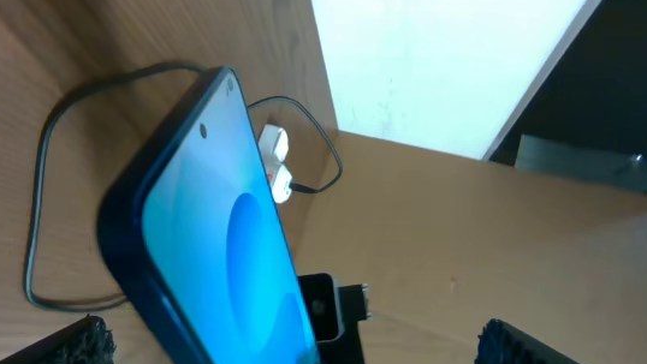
Question: how much to move the arm left or right and up or down so it lines up with the phone
I need it in cm. Reply in plain English.
Answer: Translate 2.0 cm left and 3.2 cm up.

